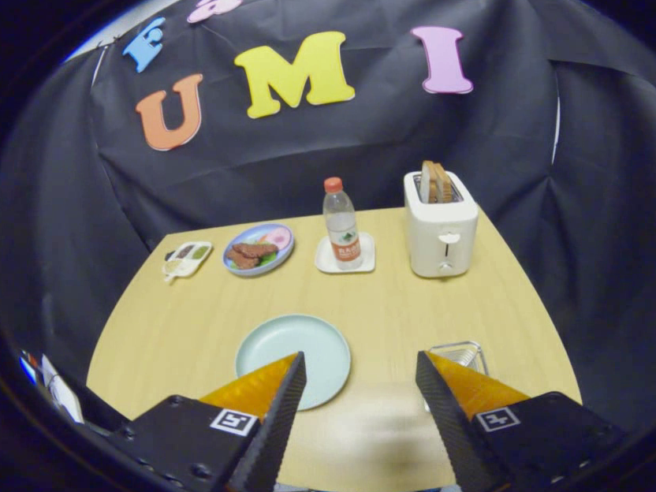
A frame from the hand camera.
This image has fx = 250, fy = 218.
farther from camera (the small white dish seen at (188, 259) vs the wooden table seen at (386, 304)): the small white dish
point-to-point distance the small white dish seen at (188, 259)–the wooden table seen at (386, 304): 595 mm
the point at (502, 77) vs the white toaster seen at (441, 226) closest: the white toaster seen at (441, 226)
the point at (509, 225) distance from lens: 776 mm
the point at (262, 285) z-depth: 581 mm
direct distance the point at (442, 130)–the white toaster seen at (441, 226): 492 mm
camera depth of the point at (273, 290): 559 mm
